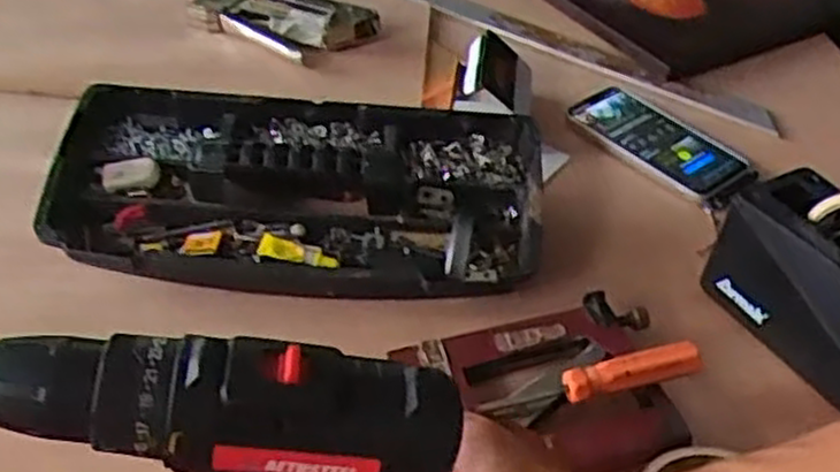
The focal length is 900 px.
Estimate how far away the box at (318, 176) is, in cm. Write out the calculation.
Endpoints: (47, 179), (541, 215)
True size ≈ 37.8 cm
Size in the image = √((541 − 47)² + (215 − 179)²) = 495 px
Depth = focal length × true size ÷ size in the image = 900 × 37.8 ÷ 495 = 68.7 cm
